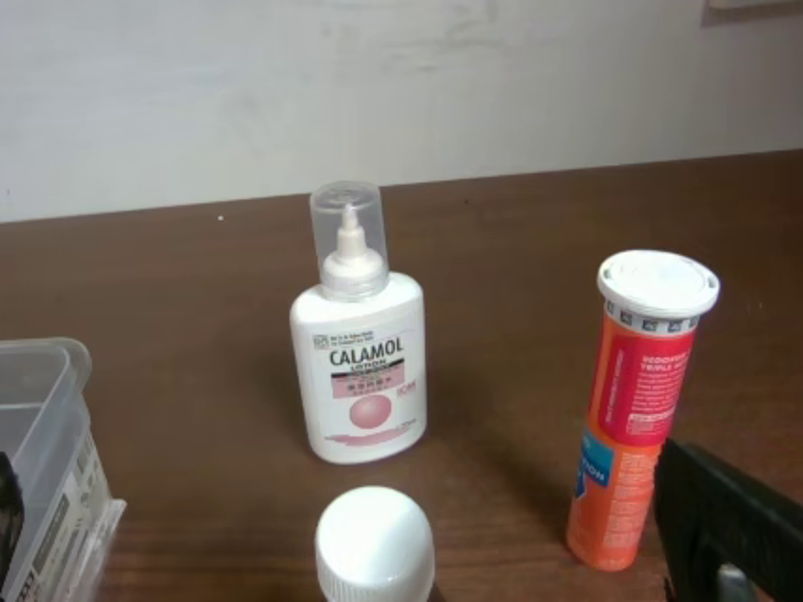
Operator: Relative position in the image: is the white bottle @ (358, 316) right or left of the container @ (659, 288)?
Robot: left
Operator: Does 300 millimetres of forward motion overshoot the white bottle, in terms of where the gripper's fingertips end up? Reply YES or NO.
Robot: YES
